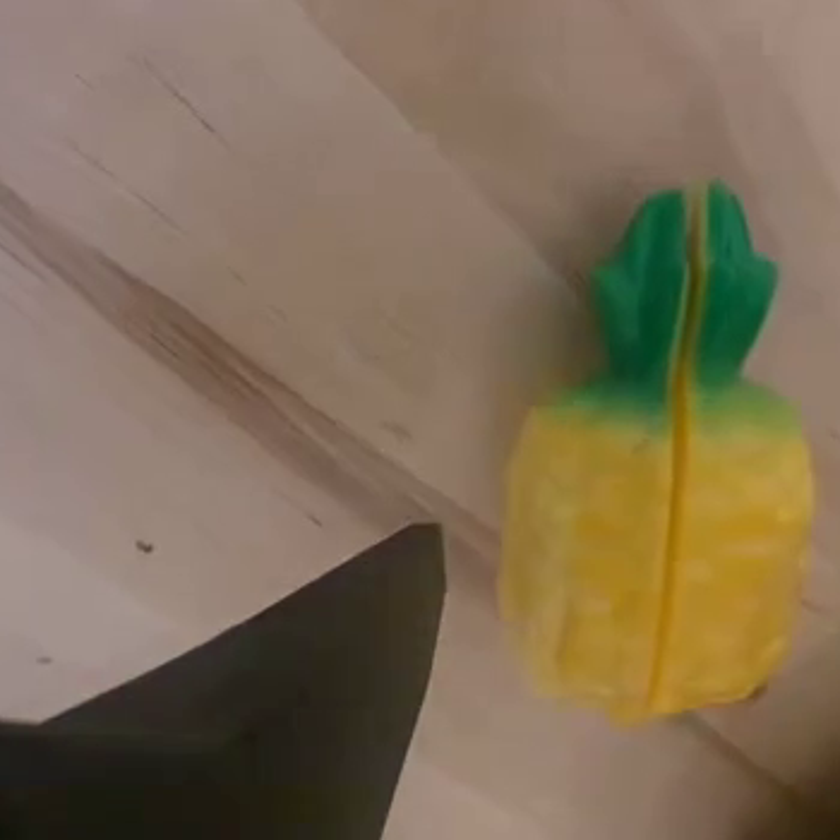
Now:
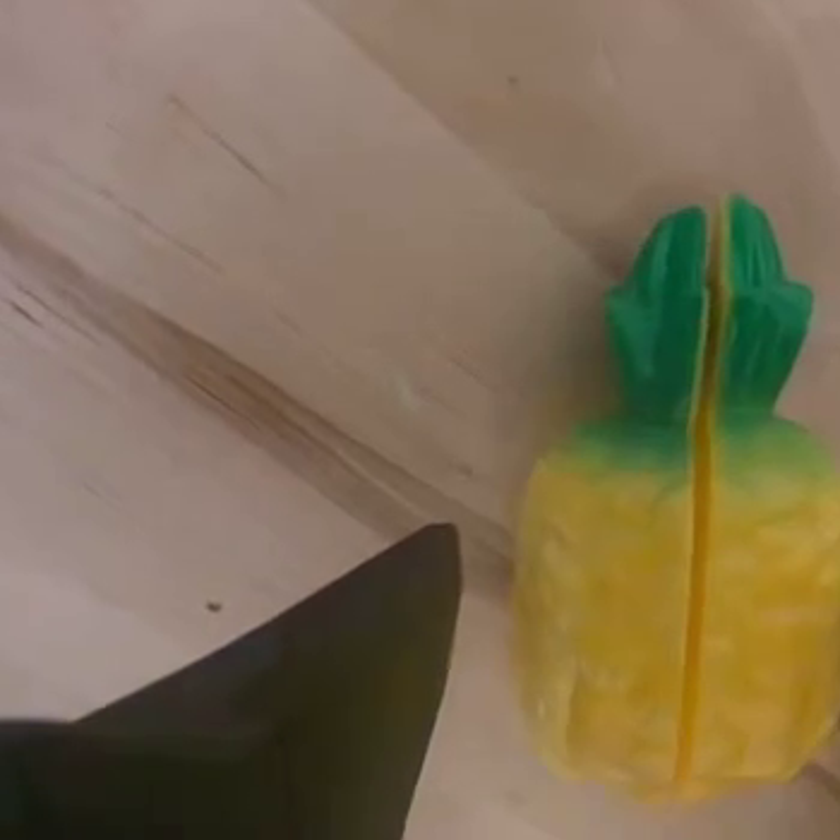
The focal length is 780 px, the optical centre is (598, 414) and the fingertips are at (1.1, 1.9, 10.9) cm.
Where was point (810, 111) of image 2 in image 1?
[730, 126]
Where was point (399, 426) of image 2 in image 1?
[341, 385]
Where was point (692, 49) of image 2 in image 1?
[631, 61]
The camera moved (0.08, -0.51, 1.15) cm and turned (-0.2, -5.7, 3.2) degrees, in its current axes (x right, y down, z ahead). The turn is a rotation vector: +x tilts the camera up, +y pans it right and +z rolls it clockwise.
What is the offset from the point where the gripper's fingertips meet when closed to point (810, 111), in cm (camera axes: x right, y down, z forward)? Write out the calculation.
In image 1: (730, 126)
Lens distortion: small
Corrected for the turn = (730, 126) rotated by (0.2, 5.7, -3.2) degrees = (795, 107)
Disparity in x = 795 − 810 = -15 px
Pixels from centre = 795 − 598 = 197 px
Depth = (focal length × move right − pixels from centre × move ahead) ÷ disparity = (780 × 0.08 − 197 × 1.15) ÷ (-15) = (62.4 − 226.55) ÷ (-15) = -164.15 ÷ (-15) = 10.9 cm
Right of the camera = (x − centre x) × depth ÷ focal length = (810 − 598) × 10.9 ÷ 780 = 3.0 cm
Down from the camera = (y − centre y) × depth ÷ focal length = (111 − 414) × 10.9 ÷ 780 = -4.2 cm
Offset = (right, down, depth) − fingertips = (3.0, -4.2, 10.9) − (1.1, 1.9, 10.9) = (1.9, -6.1, 0.0) cm
Would closing now pinch that exact spot? no
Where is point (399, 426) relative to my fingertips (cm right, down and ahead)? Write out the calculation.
In image 1: (341, 385)
Lens distortion: small
Corrected for the turn = (341, 385) rotated by (0.2, 5.7, -3.2) degrees = (423, 395)
Disparity in y = 395 − 426 = -31 px
Pixels from centre = 395 − 414 = -19 px
Depth = (focal length × move down − pixels from centre × move ahead) ÷ disparity = (780 × (-0.51) − (-19) × 1.15) ÷ (-31) = (-397.8 − (-21.85)) ÷ (-31) = -375.95 ÷ (-31) = 12.1 cm
Right of the camera = (x − centre x) × depth ÷ focal length = (399 − 598) × 12.1 ÷ 780 = -3.1 cm
Down from the camera = (y − centre y) × depth ÷ focal length = (426 − 414) × 12.1 ÷ 780 = 0.2 cm
Offset = (right, down, depth) − fingertips = (-3.1, 0.2, 12.1) − (1.1, 1.9, 10.9) = (-4.2, -1.7, 1.2) cm
Would closing now pinch that exact spot? no
